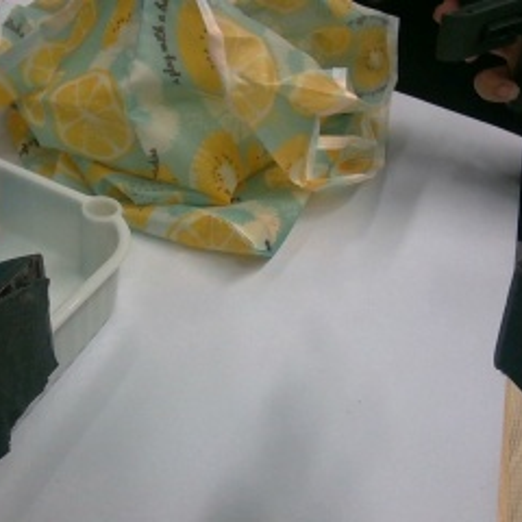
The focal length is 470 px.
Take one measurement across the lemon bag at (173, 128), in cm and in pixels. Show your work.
Actual size ≈ 25.3 cm
Endpoints: (7, 128), (386, 128)
Size in pixels = 386 - 7 = 379 px
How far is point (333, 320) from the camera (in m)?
0.227
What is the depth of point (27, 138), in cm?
25.8
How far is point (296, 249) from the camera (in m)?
0.262
